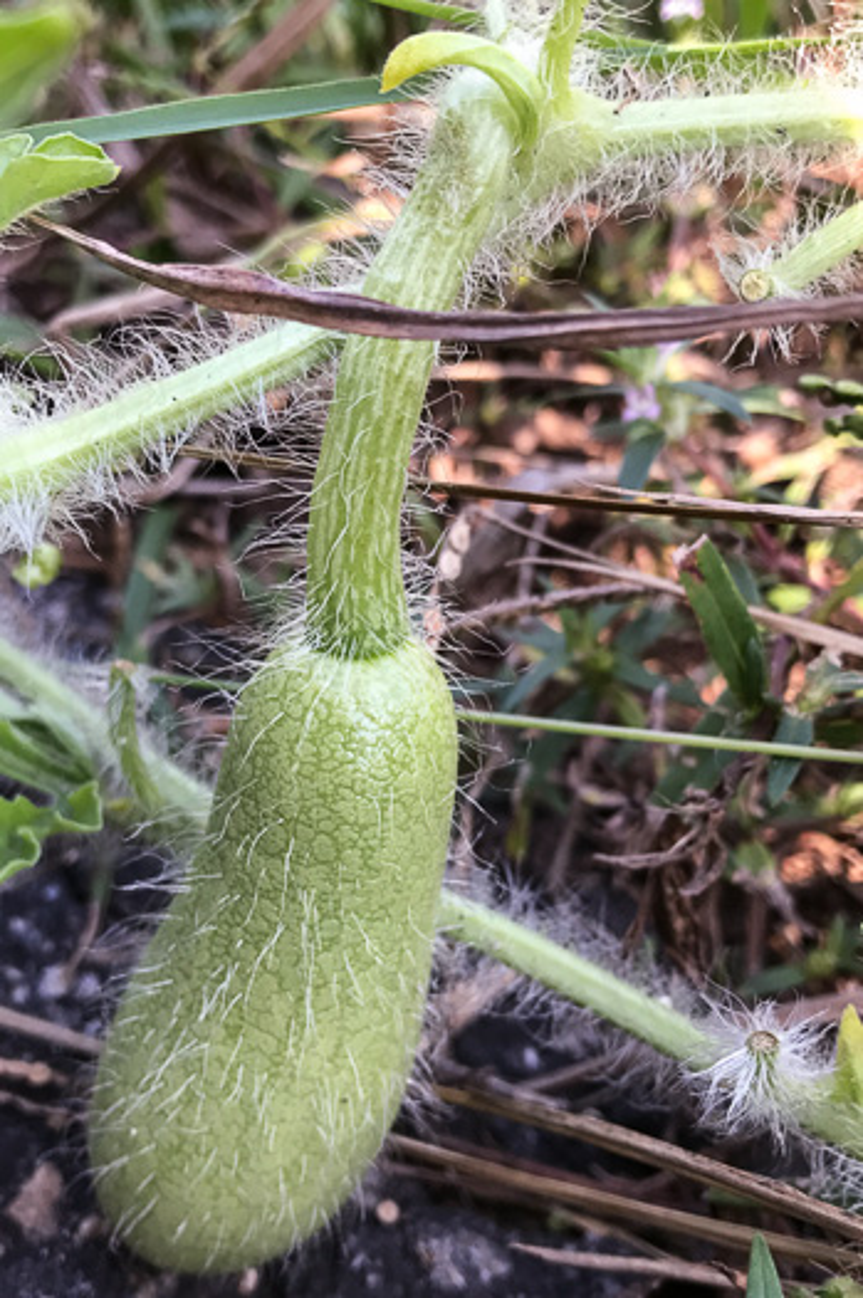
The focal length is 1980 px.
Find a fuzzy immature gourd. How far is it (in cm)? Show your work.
Position in the image: (310, 831)
Edges: (211, 1267), (478, 90)
Apparent size = √((478 - 211)² + (1267 - 90)²) = 1207 px
True size ≈ 8.5 cm
Depth = focal length × true size / apparent size = 1980 × 8.5 / 1207 = 13.9 cm
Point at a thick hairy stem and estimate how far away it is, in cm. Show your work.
Position in the image: (399, 381)
Edges: (325, 649), (478, 80)
Apparent size = √((478 - 325)² + (649 - 80)²) = 589 px
True size ≈ 3.8 cm
Depth = focal length × true size / apparent size = 1980 × 3.8 / 589 = 12.8 cm
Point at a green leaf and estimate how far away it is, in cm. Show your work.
Position in the image: (226, 112)
Edges: (28, 132), (404, 92)
Apparent size = √((404 - 28)² + (132 - 92)²) = 378 px
True size ≈ 3.0 cm
Depth = focal length × true size / apparent size = 1980 × 3.0 / 378 = 15.7 cm
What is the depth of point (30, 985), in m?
0.170
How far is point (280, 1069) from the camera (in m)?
0.142
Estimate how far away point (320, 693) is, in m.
0.134
